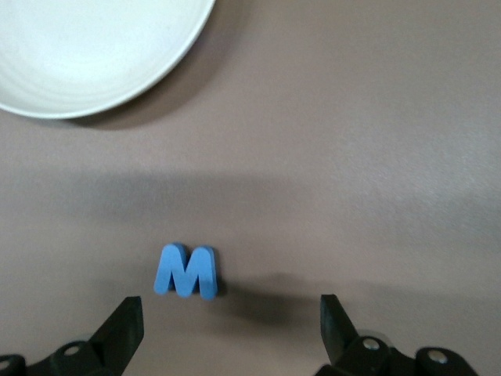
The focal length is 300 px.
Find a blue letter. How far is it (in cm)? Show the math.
Location: (173, 268)
Edge pixels: (159, 267), (216, 274)
Size in pixels = √((216 - 159)² + (274 - 267)²) = 57 px
Physical size ≈ 3.5 cm
Distance = focal length × physical size / size in pixels = 300 × 3.5 / 57 = 18.4 cm
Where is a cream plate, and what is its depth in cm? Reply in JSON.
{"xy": [79, 58], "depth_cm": 19.5}
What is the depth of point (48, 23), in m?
0.199
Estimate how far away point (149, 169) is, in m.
0.193
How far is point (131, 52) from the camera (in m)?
0.190
